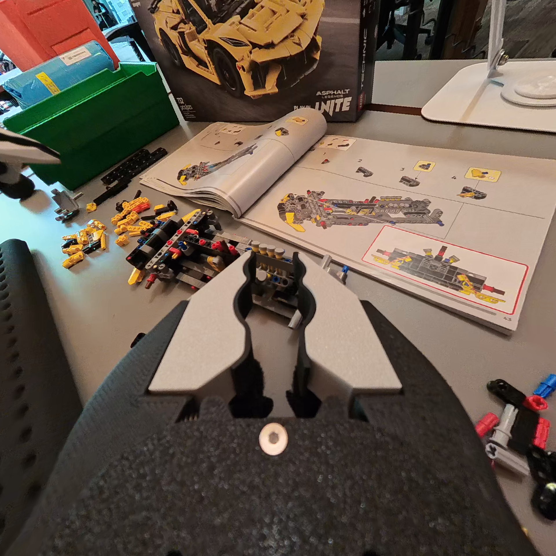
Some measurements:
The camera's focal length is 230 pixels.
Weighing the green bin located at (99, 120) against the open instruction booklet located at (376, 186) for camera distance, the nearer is the open instruction booklet.
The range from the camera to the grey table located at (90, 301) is 10.5 inches.
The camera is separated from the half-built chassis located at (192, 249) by 9.5 inches.
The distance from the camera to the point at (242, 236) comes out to 10.5 inches.
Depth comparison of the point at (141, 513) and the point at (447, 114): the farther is the point at (447, 114).
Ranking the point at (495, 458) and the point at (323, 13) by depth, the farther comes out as the point at (323, 13).
